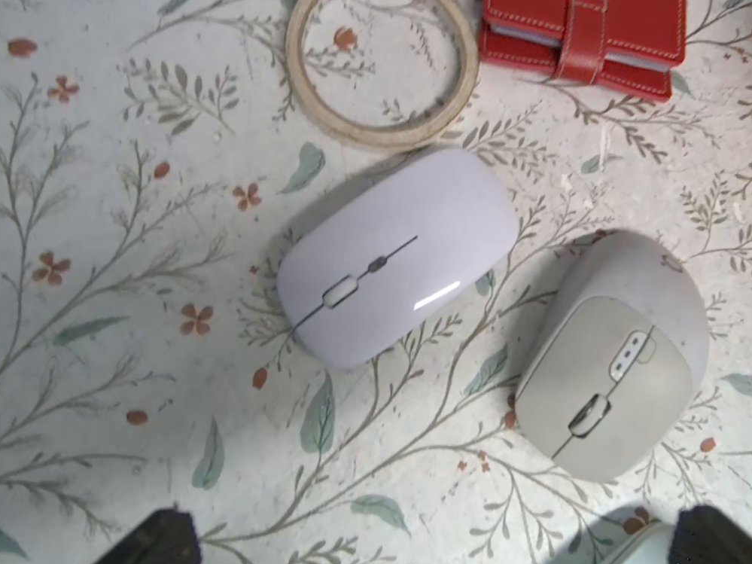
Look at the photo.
Input: Is a right pan the correct fix for the white mouse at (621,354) being off-centre?
Output: yes
Input: Where would the white mouse land, top or bottom, once the image is given a quarter-turn clockwise?
Output: bottom
